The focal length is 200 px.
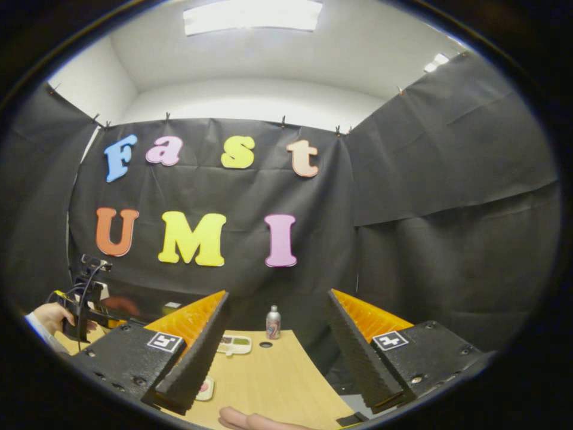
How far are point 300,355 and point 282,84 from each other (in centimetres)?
223.4

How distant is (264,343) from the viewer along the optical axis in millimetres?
629

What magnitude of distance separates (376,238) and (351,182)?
0.40 meters

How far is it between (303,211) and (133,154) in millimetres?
1035

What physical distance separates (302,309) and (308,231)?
1.498 ft

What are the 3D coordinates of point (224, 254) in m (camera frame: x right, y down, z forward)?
(-0.289, 0.212, 0.853)

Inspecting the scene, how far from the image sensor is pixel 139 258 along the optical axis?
727 mm

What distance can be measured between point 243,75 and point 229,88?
0.30m

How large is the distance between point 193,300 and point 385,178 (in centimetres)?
112.6

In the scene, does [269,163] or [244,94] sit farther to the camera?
[244,94]

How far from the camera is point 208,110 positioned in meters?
1.06

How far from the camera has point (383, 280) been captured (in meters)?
0.71

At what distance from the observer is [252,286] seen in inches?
33.32

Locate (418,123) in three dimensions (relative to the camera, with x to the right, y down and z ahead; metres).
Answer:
(0.568, -0.441, 0.576)

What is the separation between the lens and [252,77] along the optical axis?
145.1 cm

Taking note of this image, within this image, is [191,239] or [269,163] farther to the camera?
[269,163]

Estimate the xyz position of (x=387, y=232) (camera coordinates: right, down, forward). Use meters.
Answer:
(0.437, 0.083, 0.748)

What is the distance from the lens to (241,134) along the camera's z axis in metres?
0.99

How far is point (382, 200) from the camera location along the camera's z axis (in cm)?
79.2

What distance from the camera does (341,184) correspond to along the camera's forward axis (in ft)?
3.35

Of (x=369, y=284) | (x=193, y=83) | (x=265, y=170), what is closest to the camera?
(x=369, y=284)

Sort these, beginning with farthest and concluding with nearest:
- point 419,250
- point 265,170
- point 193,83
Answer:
point 193,83 → point 265,170 → point 419,250

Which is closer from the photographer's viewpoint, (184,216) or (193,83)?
(184,216)
